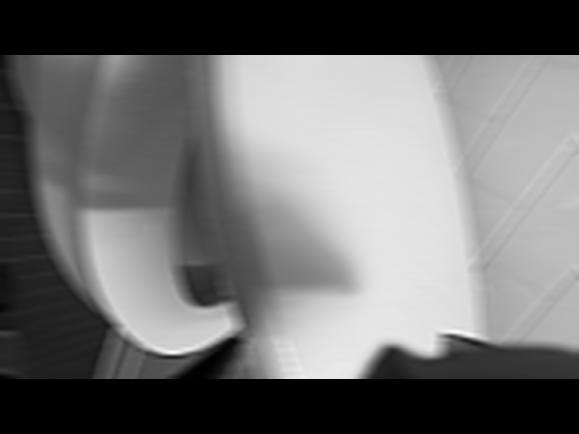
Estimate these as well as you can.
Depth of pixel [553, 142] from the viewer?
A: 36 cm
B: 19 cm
A
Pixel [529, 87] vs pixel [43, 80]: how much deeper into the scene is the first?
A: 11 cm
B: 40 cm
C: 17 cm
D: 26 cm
C
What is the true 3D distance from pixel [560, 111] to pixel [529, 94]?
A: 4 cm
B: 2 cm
A
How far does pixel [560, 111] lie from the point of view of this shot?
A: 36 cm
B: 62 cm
A
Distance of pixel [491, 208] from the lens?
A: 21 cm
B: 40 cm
B
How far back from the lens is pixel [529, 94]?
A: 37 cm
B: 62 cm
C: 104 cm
A
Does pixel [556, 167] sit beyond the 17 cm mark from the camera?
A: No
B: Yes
B
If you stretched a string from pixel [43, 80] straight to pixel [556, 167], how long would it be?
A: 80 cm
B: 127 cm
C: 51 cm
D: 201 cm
C
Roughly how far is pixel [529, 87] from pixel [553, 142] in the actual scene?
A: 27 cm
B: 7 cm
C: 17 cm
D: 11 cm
B
